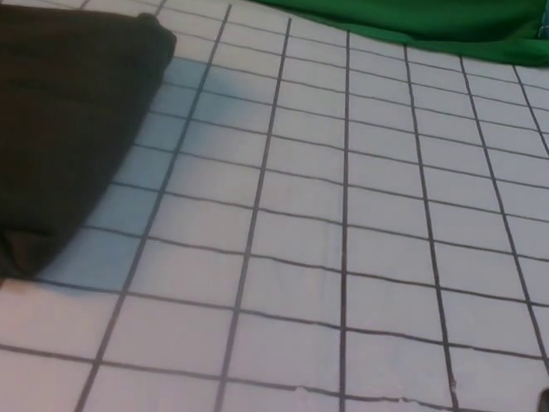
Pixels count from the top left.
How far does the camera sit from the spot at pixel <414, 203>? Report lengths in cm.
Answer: 42.7 centimetres
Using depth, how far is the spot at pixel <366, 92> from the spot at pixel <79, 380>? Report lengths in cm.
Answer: 31.3 centimetres
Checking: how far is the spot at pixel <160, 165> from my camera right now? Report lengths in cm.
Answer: 41.6 centimetres
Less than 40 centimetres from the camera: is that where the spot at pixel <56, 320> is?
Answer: Yes
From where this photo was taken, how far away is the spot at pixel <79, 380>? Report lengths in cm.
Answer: 29.2 centimetres
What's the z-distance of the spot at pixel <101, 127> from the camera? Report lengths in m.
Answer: 0.390 metres
